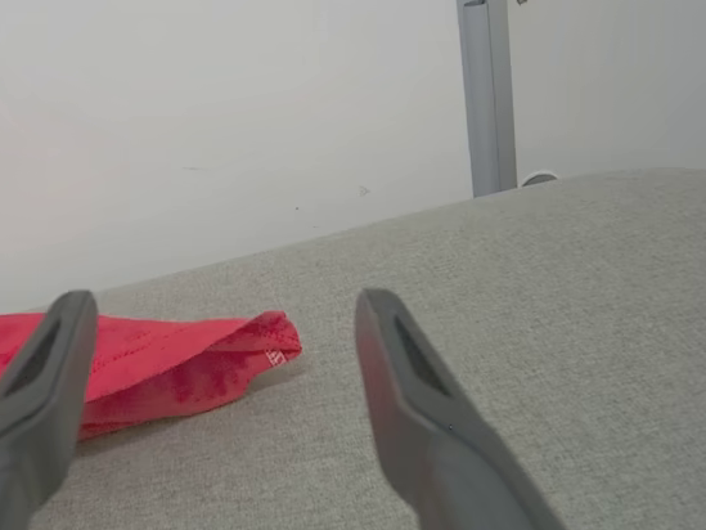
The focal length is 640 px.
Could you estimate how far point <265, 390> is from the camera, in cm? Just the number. 30.1
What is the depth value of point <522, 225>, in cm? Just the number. 41.1
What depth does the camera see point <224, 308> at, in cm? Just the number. 36.8
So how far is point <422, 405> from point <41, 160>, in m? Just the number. 0.514
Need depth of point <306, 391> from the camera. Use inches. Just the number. 11.8
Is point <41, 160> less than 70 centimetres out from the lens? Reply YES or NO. YES
